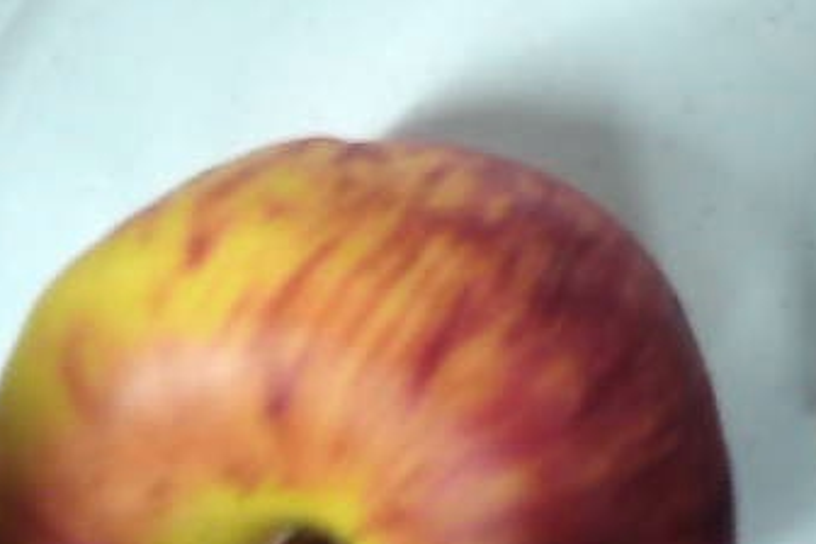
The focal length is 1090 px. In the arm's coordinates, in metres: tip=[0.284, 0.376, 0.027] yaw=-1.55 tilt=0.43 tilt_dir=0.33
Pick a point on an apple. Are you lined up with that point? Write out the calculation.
Apple: at (360, 460)
Going straight down, the gripper lands at: (462, 399)
Offset right in the picture ~ 0.000 m
Offset up in the picture ~ 0.005 m (as if seen from straight overhead; perspective puts the point's pixel below the landing spot)
Picture right, in the arm's axes = (cos(yaw), sin(yaw)) = (cos(-1.55), sin(-1.55)) = (0.021, -1.000)
Picture up, in the arm's axes = (-sin(yaw), cos(yaw)) = (1.000, 0.021)
Move = offset right * picture right + offset up * picture up = 0.000 * (0.021, -1.000) + 0.005 * (1.000, 0.021) = (0.005, 0.000) m
Target = tip + move = (0.284, 0.376) + (0.005, 0.000) = (0.289, 0.376) m
Distance to move = sqrt(0.005**2 + 0.000**2) = 0.005 m
Lined up (within 0.02 m)? 0.005 < 0.02, so yes
